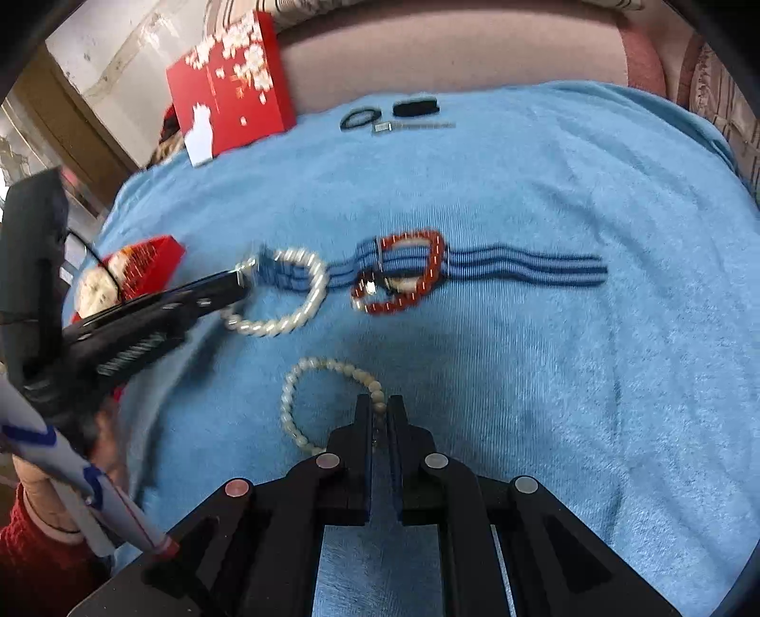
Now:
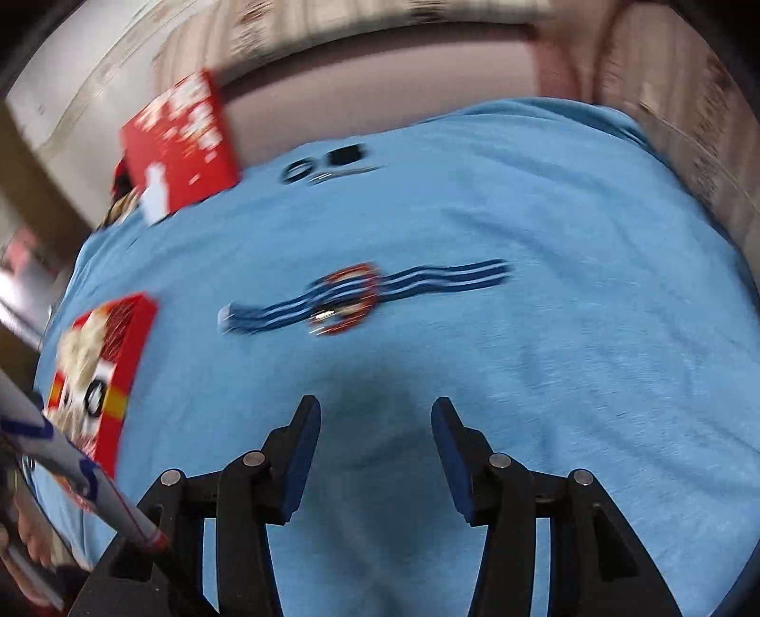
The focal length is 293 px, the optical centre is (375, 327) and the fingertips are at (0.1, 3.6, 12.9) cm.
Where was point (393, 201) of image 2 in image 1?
[469, 164]
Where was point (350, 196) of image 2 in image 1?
[417, 151]
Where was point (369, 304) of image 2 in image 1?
[431, 282]
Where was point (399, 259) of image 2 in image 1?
[473, 232]
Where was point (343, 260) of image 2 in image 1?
[403, 221]
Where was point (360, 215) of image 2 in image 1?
[428, 173]
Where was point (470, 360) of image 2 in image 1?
[545, 381]
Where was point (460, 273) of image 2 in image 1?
[547, 263]
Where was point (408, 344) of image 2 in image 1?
[471, 343]
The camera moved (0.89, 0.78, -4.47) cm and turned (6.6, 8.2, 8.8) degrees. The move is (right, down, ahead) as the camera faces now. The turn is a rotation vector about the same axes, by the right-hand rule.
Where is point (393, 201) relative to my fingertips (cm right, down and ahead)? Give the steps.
Match in image 1: (469, 164)
Lens distortion: too large to triangulate
Depth: about 25.9 cm
Right of the camera: about 1.7 cm
Down from the camera: about -11.9 cm
From the fingertips = (right, down, depth) - fingertips = (1.7, -11.9, 25.9) - (0.1, 3.6, 12.9) = (1.6, -15.5, 13.0) cm
Between the fingers? no
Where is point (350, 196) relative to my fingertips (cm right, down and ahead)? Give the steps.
Match in image 1: (417, 151)
Lens distortion: too large to triangulate
Depth: about 28.1 cm
Right of the camera: about -2.6 cm
Down from the camera: about -13.6 cm
From the fingertips = (right, down, depth) - fingertips = (-2.6, -13.6, 28.1) - (0.1, 3.6, 12.9) = (-2.7, -17.2, 15.2) cm
Between the fingers? no
